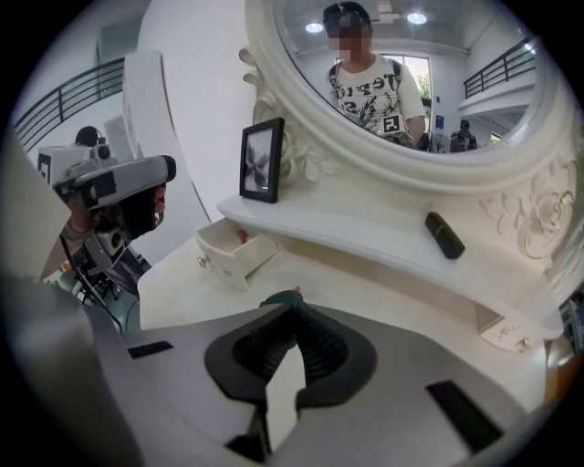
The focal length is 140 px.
Q: The shelf at <365, 233> is how far from the camera?
A: ~165 mm.
Q: Depth comparison between pixel <383, 224> and pixel <203, 236>: which is farther?
A: Pixel <203, 236>.
Q: Distance of pixel <203, 245> from the lens?
A: ~222 mm.
